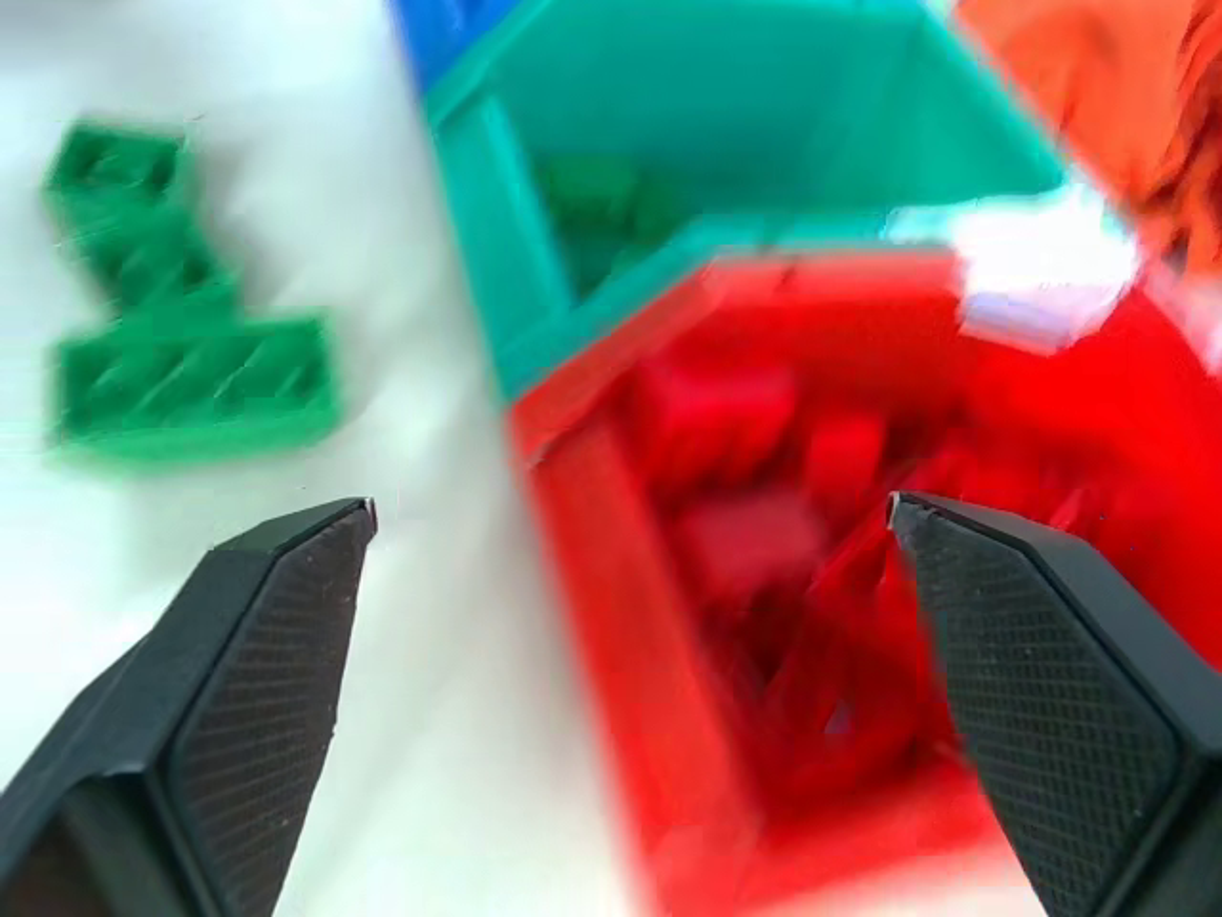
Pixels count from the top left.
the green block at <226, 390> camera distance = 18.9 cm
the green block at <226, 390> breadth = 3.3 cm
